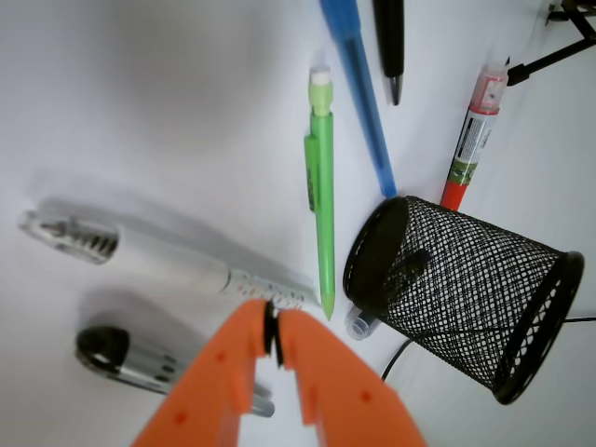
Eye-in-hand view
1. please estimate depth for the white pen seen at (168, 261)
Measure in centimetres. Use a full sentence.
The camera depth at the white pen seen at (168, 261) is 8 centimeters.
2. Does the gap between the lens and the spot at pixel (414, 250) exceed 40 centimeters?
No
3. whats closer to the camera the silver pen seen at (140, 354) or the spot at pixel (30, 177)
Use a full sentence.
Out of the silver pen seen at (140, 354) and the spot at pixel (30, 177), closest to the camera is the spot at pixel (30, 177).
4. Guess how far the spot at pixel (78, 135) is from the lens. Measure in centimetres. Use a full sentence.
Along the camera's viewing axis, the spot at pixel (78, 135) is 6 centimeters out.
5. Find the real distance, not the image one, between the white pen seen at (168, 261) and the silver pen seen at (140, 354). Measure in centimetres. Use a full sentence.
Measured in 3D, the distance from the white pen seen at (168, 261) to the silver pen seen at (140, 354) is 3 centimeters.
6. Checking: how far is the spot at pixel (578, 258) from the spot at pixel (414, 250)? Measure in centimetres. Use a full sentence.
The 3D distance between the spot at pixel (578, 258) and the spot at pixel (414, 250) comes to 8 centimeters.
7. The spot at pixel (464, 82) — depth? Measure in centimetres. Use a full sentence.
In this image, the depth of the spot at pixel (464, 82) is roughly 23 centimeters.
